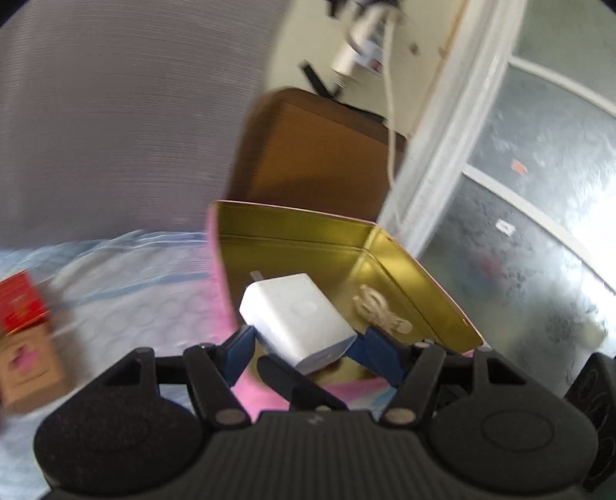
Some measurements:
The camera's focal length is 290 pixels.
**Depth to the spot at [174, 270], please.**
about 31.5 cm

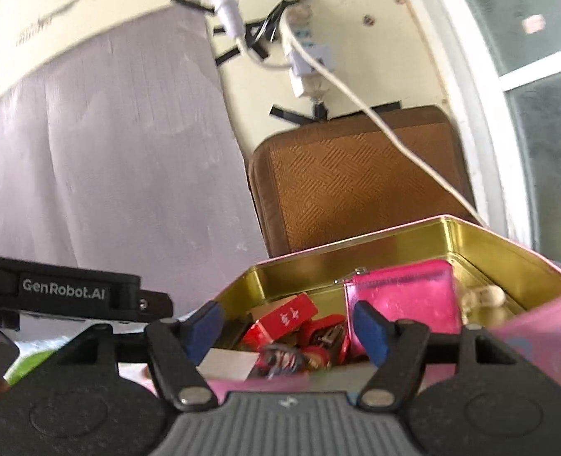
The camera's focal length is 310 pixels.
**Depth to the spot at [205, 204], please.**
about 45.3 cm

